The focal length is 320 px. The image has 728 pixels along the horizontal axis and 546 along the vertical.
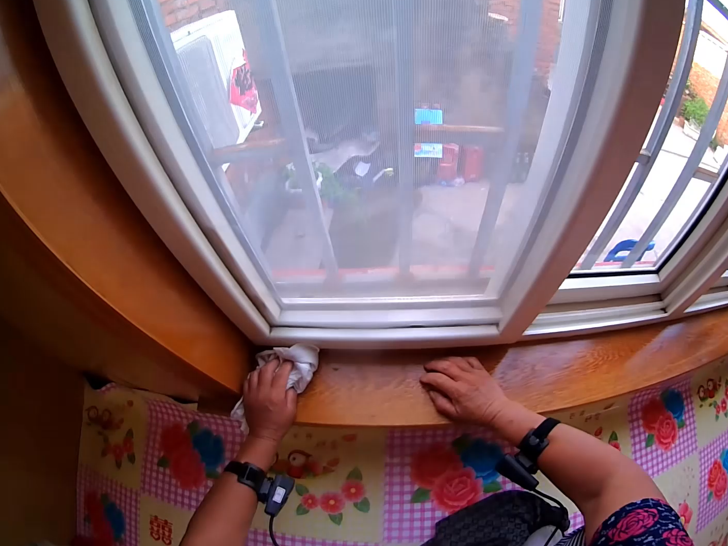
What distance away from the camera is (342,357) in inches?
20.57

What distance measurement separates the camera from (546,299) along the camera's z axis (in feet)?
1.20

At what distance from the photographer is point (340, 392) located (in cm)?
49.2

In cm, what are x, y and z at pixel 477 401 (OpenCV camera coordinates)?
(16.5, 18.8, 41.6)

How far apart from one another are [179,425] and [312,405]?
43.4cm

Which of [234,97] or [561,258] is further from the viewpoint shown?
[234,97]

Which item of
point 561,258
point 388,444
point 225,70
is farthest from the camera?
point 225,70

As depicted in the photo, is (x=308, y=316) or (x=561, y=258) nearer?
(x=561, y=258)

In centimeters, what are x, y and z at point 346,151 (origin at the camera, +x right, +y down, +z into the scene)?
(-15.1, -102.3, 254.6)

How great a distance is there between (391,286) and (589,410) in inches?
22.71

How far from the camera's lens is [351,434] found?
0.60m

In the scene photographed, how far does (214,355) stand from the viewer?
385 mm

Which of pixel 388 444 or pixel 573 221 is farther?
pixel 388 444

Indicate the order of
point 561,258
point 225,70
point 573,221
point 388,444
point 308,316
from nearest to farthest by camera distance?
1. point 573,221
2. point 561,258
3. point 308,316
4. point 388,444
5. point 225,70

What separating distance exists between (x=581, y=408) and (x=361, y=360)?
55.2cm

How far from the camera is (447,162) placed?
240.2cm

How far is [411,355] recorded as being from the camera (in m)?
0.51

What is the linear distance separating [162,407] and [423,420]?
0.63m

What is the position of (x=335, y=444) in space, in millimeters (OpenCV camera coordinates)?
(-60, 359, 593)

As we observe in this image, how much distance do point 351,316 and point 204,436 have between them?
0.50m

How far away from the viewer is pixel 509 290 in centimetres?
43.0

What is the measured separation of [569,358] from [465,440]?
0.27 metres

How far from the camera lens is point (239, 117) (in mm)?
1042
